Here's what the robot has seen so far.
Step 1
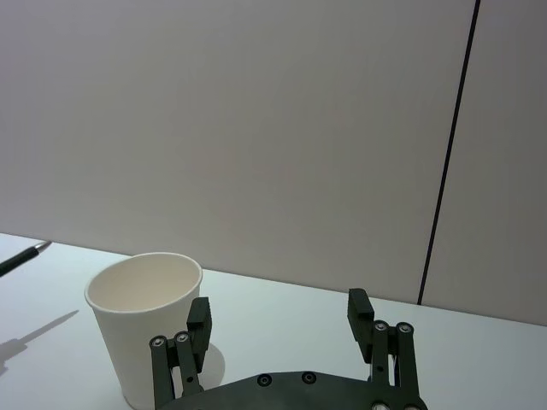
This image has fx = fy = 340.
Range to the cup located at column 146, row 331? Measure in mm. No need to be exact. 235
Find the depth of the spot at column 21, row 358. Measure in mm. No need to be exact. 337
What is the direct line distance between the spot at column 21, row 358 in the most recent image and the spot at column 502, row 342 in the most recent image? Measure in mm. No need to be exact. 506
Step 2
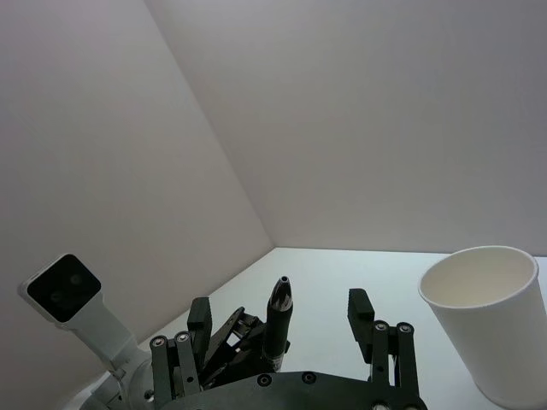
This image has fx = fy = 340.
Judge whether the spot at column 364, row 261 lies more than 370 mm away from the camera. yes
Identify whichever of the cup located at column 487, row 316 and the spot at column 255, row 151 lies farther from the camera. spot at column 255, row 151
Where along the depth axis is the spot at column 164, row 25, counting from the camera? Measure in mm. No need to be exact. 838
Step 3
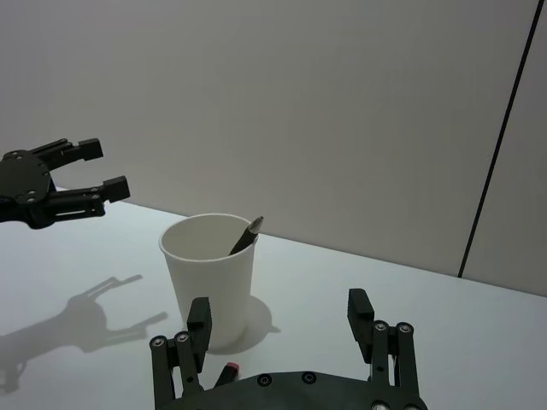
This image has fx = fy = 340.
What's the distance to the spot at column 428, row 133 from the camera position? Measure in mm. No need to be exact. 383
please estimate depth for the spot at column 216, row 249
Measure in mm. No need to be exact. 351
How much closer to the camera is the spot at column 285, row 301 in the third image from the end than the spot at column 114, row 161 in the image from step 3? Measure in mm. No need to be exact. 180
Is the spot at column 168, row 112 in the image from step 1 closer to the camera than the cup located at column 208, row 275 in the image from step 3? no
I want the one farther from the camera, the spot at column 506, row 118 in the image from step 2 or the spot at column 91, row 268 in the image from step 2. spot at column 91, row 268 in the image from step 2
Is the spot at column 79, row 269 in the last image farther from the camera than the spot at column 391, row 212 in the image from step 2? no
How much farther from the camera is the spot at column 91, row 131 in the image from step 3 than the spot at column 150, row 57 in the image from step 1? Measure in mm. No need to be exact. 194
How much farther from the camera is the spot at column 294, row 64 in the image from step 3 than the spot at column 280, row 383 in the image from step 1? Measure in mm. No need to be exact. 308
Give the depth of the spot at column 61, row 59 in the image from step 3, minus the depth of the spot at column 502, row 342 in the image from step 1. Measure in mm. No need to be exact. 195
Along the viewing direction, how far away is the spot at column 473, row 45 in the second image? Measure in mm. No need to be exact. 364
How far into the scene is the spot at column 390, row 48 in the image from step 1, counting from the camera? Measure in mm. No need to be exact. 331
